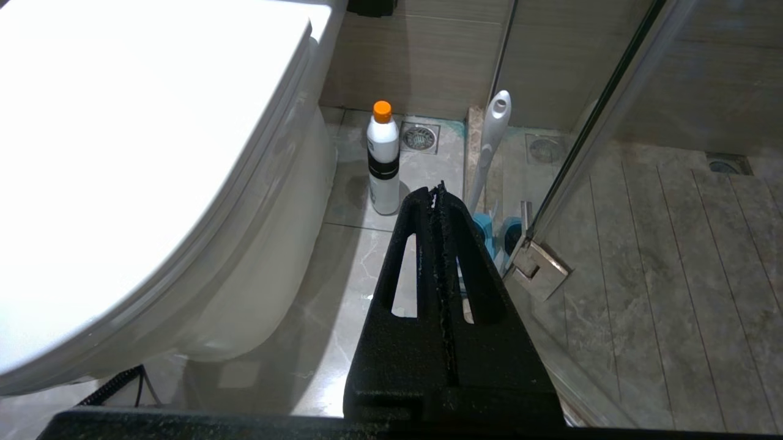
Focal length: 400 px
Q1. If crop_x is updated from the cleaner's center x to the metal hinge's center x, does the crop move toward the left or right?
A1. Right

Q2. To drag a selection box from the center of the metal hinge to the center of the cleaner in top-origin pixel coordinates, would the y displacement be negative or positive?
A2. Negative

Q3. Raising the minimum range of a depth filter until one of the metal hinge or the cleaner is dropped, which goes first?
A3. The metal hinge

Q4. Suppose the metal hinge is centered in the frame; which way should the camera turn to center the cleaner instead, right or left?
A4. Left

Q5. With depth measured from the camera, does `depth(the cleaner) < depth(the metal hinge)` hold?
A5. No

